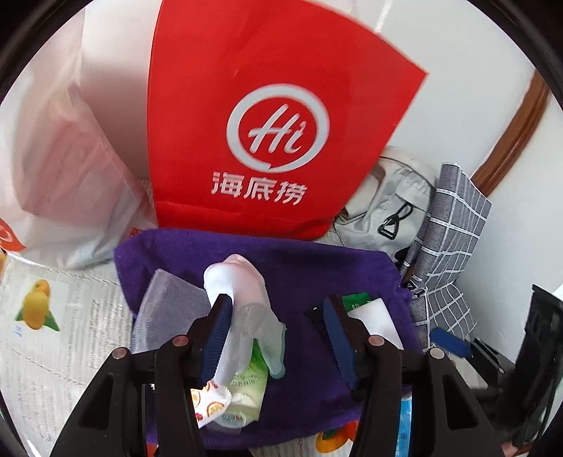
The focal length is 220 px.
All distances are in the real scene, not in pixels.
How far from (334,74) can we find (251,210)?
0.532ft

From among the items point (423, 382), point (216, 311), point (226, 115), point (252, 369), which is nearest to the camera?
point (423, 382)

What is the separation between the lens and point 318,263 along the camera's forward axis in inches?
10.95

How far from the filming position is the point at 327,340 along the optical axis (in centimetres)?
23.2

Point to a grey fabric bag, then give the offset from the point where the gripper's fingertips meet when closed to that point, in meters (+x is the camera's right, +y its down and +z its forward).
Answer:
(390, 207), offset (0.164, -0.087, 0.150)

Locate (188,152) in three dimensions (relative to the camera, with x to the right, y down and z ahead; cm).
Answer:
(-7.8, -8.0, 16.6)

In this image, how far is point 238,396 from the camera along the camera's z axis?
5.67 inches

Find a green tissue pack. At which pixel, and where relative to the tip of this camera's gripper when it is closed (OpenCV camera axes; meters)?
(250,390), offset (-0.023, 0.089, 0.021)

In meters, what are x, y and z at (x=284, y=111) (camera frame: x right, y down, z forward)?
(0.005, -0.104, 0.147)

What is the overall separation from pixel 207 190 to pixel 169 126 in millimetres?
78

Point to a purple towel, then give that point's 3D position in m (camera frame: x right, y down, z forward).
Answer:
(309,267), at (0.041, 0.030, 0.275)

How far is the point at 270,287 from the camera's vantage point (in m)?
0.247

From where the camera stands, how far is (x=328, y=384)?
199mm

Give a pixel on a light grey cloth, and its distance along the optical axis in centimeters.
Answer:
(165, 302), 16.5 centimeters

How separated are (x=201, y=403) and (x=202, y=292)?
10.5 centimetres

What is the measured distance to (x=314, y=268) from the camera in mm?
278

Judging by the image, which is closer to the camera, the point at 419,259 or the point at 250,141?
the point at 250,141

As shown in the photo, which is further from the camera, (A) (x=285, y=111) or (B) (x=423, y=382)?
(A) (x=285, y=111)

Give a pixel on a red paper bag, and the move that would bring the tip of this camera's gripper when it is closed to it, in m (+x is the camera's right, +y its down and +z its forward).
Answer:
(267,116), offset (-0.008, -0.135, 0.018)

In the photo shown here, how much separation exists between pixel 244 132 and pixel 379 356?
0.174 meters

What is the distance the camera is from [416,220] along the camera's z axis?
278 millimetres

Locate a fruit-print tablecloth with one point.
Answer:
[39,309]

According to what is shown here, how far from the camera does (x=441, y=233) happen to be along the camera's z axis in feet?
0.760
